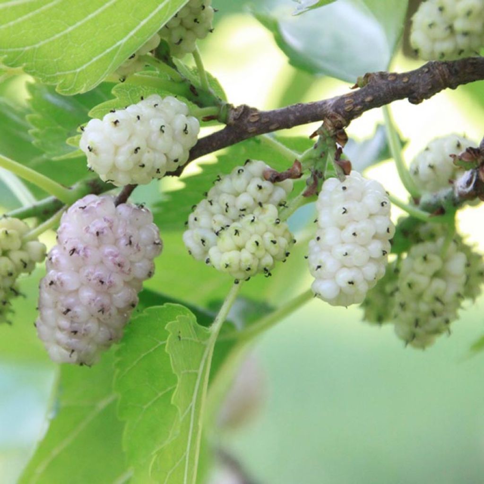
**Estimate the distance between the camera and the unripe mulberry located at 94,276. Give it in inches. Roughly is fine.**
7 inches

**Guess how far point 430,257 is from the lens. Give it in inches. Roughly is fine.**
8 inches

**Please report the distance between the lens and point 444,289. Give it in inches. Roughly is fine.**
8 inches

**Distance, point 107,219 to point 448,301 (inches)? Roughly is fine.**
2 inches

